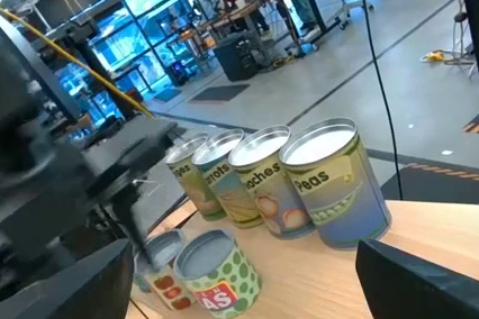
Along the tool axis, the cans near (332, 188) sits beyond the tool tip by 18.0 centimetres.
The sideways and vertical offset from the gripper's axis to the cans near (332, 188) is 8.3 centimetres to the right and 4.6 centimetres down.
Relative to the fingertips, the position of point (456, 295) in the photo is lower.
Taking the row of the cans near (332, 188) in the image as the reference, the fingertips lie below it.
